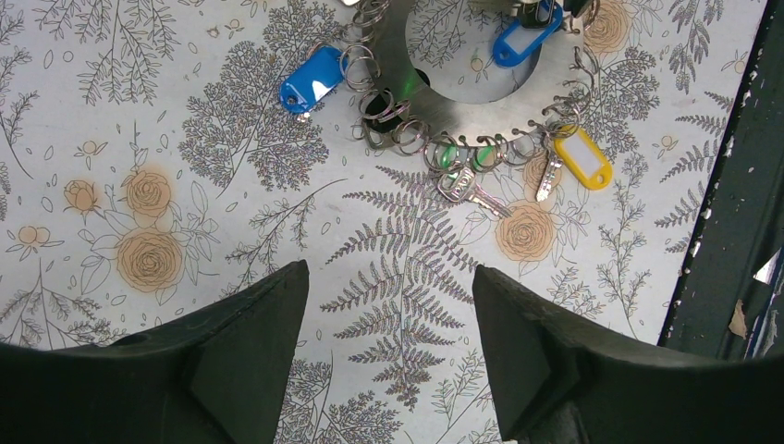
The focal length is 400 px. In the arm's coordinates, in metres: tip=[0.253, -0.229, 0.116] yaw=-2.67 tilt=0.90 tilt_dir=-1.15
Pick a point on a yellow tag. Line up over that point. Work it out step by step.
Yellow tag: pixel (586, 162)
Spot straight below the gripper: (379, 259)
Gap right in the image ≈ 0.136 m
Gap up in the image ≈ 0.063 m
Image right, in the arm's axes = (cos(yaw), sin(yaw)) = (cos(-2.67), sin(-2.67)) = (-0.891, -0.454)
Image up, in the arm's axes = (-sin(yaw), cos(yaw)) = (0.454, -0.891)
Move = gap right · image right + gap up · image up = 0.136 · (-0.891, -0.454) + 0.063 · (0.454, -0.891) = (-0.093, -0.118) m
Target = tip + move = (0.253, -0.229) + (-0.093, -0.118) = (0.160, -0.347) m
Length of the move = √((-0.093)² + (-0.118)²) = 0.150 m
Lined up before moving (within 0.02 m)? 0.150 ≥ 0.02, so no
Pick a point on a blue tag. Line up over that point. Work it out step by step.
Blue tag: pixel (317, 78)
Spot straight below the gripper: (379, 259)
Gap right in the image ≈ -0.039 m
Gap up in the image ≈ 0.111 m
Image right, in the arm's axes = (cos(yaw), sin(yaw)) = (cos(-2.67), sin(-2.67)) = (-0.891, -0.454)
Image up, in the arm's axes = (-sin(yaw), cos(yaw)) = (0.454, -0.891)
Move = gap right · image right + gap up · image up = -0.039 · (-0.891, -0.454) + 0.111 · (0.454, -0.891) = (0.085, -0.081) m
Target = tip + move = (0.253, -0.229) + (0.085, -0.081) = (0.338, -0.310) m
Length of the move = √(0.085² + (-0.081)²) = 0.117 m
Lined up before moving (within 0.02 m)? 0.117 ≥ 0.02, so no
